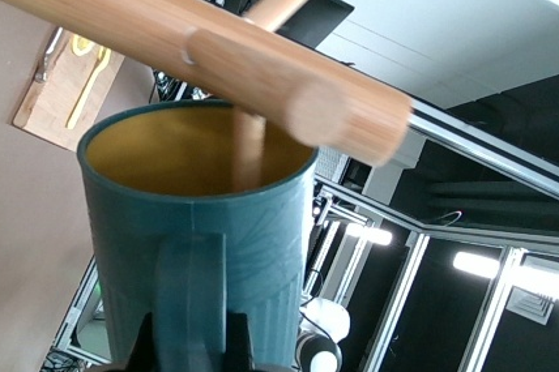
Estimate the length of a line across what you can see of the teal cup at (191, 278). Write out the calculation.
Actual size ≈ 6.3 cm
Opposite edges: (102, 293), (303, 260)
Size in pixels = √((303 − 102)² + (293 − 260)²) = 204 px
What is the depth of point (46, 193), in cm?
92.9
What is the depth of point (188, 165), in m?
0.195
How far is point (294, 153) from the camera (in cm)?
17.9
